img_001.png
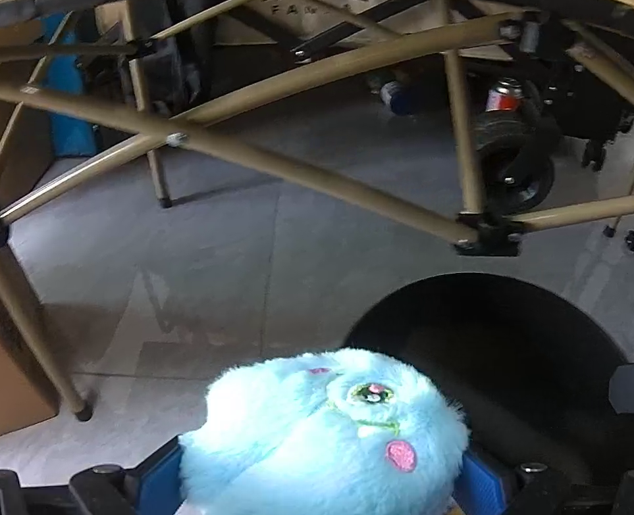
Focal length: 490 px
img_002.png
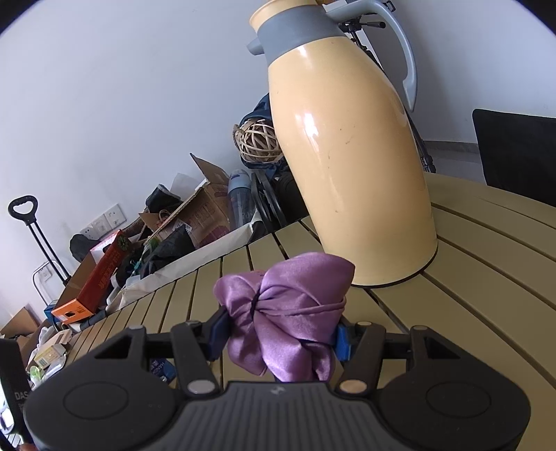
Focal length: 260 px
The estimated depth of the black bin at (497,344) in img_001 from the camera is thirty-eight centimetres.
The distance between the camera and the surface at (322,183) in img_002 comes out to twenty-three centimetres.
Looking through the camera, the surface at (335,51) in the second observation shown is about seventeen centimetres away.
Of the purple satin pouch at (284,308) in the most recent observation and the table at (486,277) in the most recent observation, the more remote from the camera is the table.
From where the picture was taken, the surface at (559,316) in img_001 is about thirty-three centimetres away.
